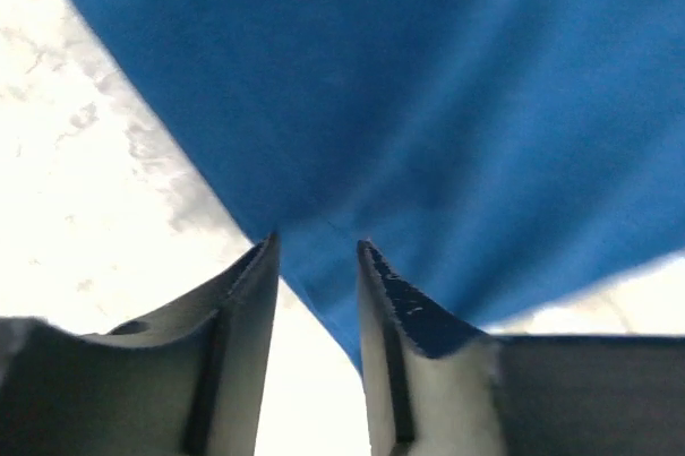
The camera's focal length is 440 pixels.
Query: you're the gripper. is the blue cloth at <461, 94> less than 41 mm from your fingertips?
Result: nope
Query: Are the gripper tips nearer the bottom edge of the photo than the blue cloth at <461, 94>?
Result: yep
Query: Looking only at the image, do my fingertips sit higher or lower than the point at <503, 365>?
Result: higher
